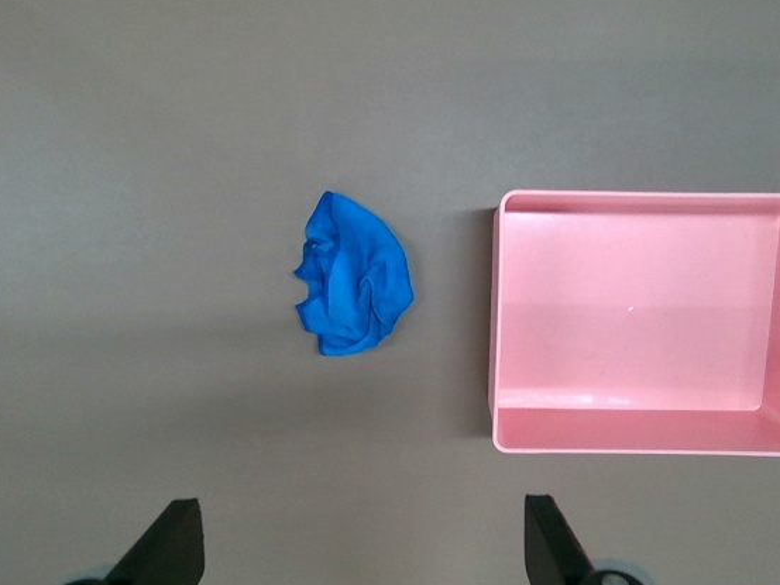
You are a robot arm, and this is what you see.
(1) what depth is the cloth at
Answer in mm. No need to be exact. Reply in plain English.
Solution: Roughly 569 millimetres.
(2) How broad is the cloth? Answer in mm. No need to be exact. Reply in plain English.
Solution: That'd be about 120 millimetres.
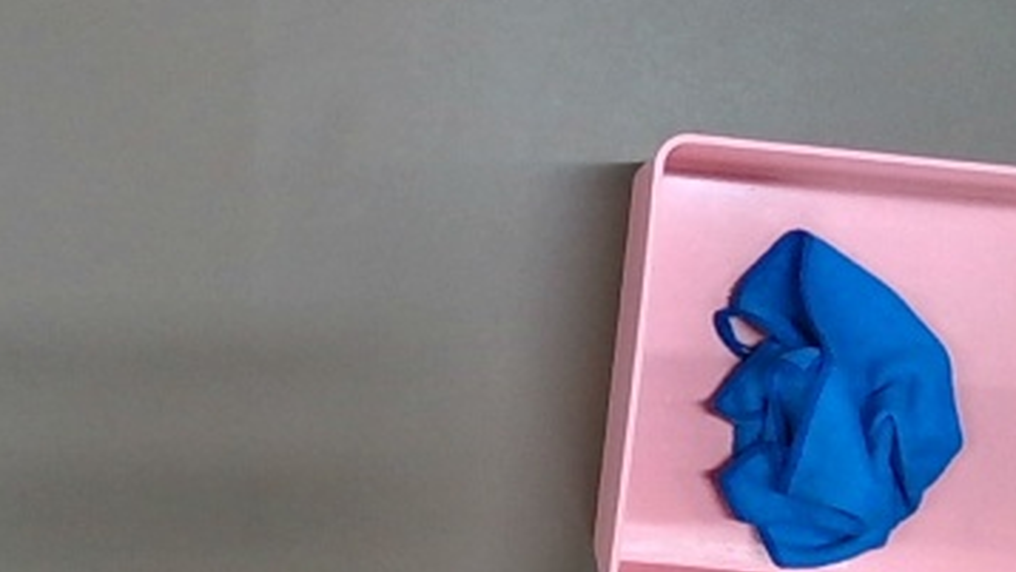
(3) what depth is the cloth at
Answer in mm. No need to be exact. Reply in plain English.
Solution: Roughly 557 millimetres.
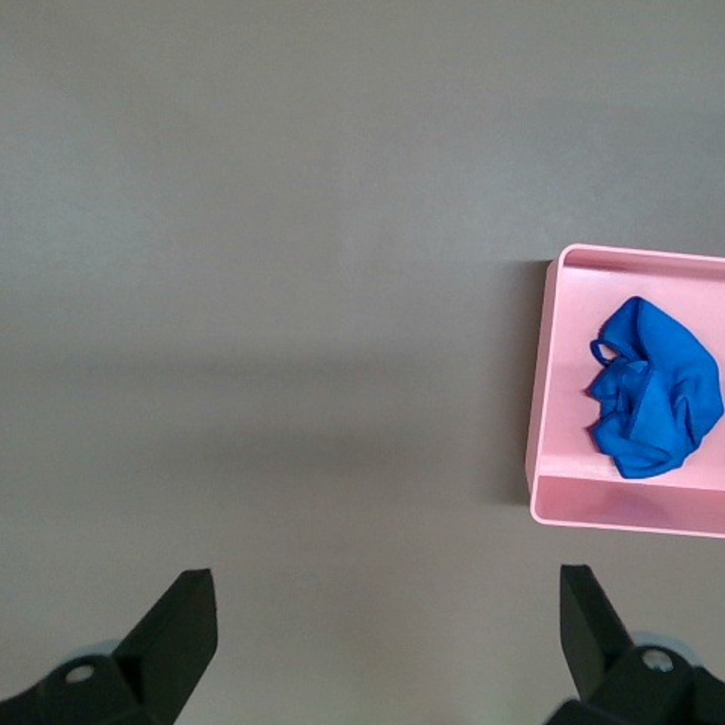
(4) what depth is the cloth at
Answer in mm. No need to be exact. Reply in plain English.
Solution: Roughly 546 millimetres.
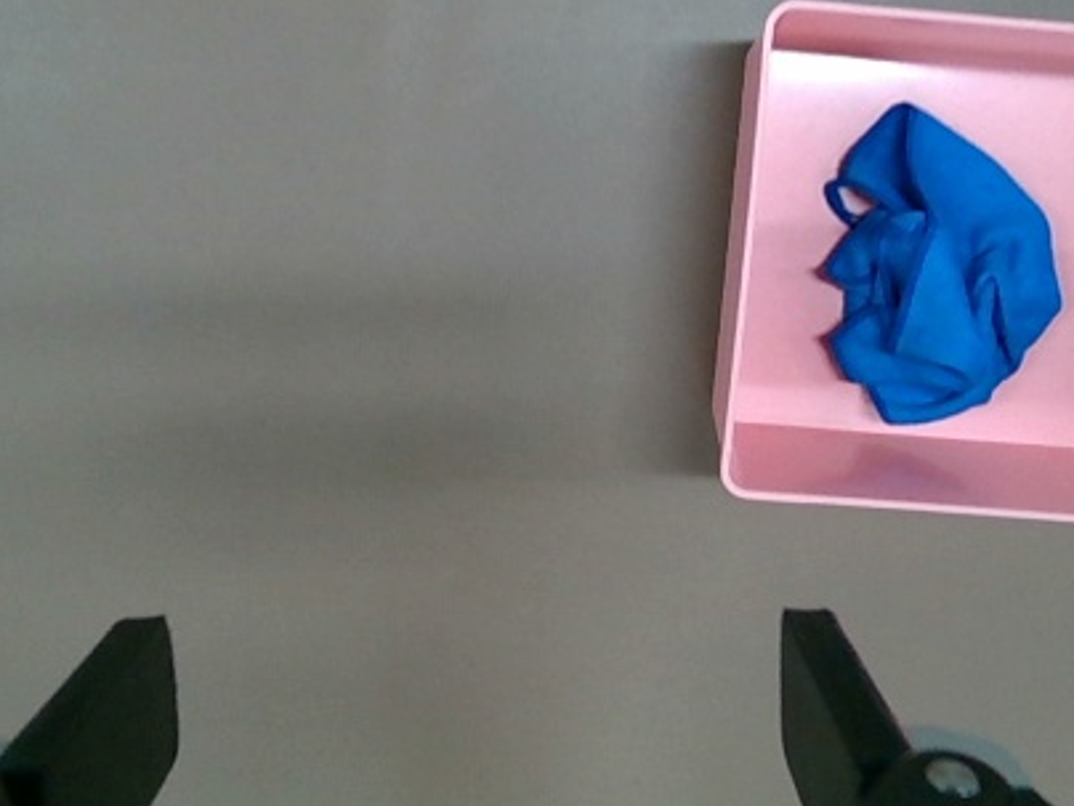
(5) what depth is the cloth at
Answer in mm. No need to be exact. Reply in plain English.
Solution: Roughly 546 millimetres.
